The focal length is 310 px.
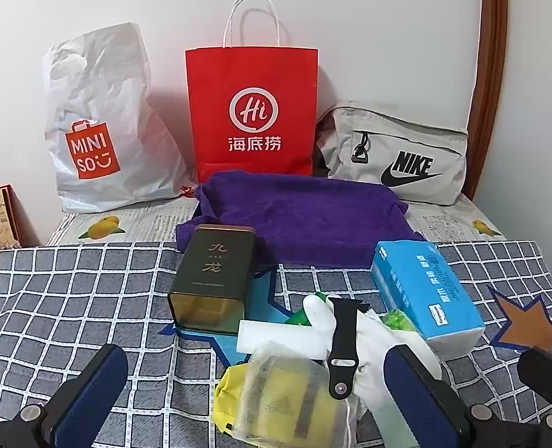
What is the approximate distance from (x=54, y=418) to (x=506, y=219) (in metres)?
0.911

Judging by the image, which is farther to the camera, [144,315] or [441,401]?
[144,315]

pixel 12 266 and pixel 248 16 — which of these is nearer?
pixel 12 266

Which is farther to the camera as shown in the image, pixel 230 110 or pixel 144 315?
pixel 230 110

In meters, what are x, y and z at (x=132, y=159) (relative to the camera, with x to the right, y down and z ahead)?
(-0.233, -0.111, 0.458)

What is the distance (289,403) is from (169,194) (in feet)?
1.420

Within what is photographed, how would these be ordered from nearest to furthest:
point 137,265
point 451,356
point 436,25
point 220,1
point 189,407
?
1. point 189,407
2. point 451,356
3. point 137,265
4. point 220,1
5. point 436,25

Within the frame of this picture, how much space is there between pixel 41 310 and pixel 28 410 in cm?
35.9

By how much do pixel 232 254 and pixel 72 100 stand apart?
0.353 meters

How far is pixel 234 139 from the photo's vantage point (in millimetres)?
551

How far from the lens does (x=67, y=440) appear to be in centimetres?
5.1

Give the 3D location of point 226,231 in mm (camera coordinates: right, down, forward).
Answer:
(-60, 9, 371)

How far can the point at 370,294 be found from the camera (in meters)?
0.378

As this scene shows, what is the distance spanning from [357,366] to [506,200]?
0.713 meters

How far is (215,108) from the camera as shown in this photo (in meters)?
0.514

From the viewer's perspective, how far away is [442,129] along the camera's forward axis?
22.66 inches

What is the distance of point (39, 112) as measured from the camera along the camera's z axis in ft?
1.765

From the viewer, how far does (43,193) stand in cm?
64.4

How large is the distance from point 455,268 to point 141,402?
1.514 feet

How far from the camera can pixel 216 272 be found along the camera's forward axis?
0.310m

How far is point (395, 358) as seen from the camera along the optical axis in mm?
97

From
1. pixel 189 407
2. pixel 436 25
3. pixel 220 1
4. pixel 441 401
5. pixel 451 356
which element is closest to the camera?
pixel 441 401

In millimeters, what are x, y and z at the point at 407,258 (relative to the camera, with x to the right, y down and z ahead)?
(162, 38, 350)
